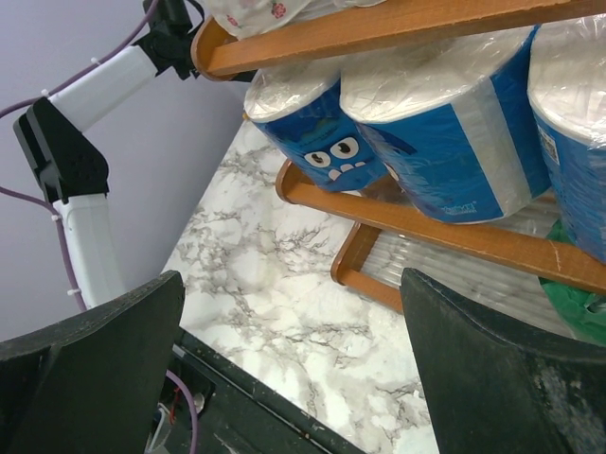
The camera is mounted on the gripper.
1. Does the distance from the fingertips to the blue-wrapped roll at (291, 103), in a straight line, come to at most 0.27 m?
Yes
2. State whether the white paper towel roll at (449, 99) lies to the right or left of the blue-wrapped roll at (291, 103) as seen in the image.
Right
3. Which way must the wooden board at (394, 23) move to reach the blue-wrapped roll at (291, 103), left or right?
Left
